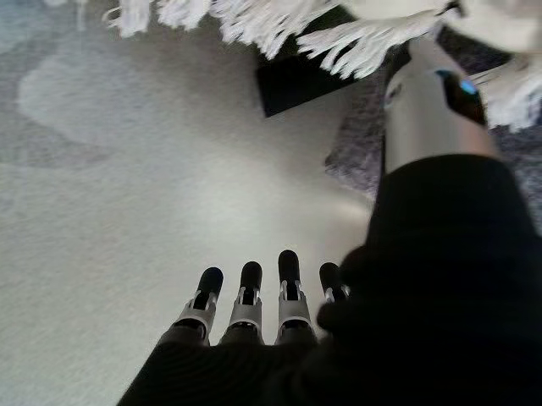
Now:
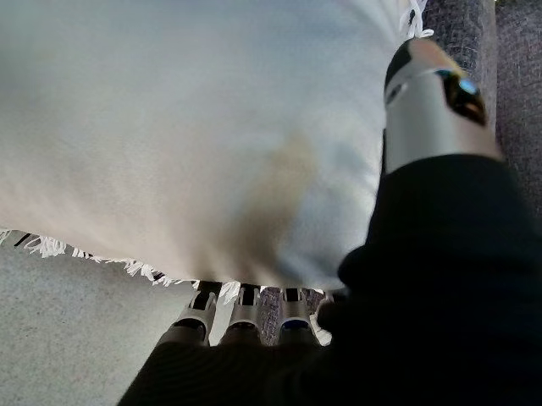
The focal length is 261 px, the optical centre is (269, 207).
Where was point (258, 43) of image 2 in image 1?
out of view
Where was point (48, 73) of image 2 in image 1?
out of view
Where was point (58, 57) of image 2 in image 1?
out of view
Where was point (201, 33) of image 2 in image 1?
out of view
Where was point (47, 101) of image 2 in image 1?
out of view
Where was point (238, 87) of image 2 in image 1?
out of view
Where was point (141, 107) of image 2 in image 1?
out of view
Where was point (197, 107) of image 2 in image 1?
out of view
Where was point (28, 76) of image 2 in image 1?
out of view
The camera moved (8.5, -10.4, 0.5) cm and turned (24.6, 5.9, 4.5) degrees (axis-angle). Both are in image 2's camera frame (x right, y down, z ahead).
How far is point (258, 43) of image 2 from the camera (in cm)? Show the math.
In image 1: out of view, so can't triangulate
Depth by eye ≈ 12.9 cm
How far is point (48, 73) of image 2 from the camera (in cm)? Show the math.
In image 1: out of view, so can't triangulate
Depth by eye ≈ 11.6 cm
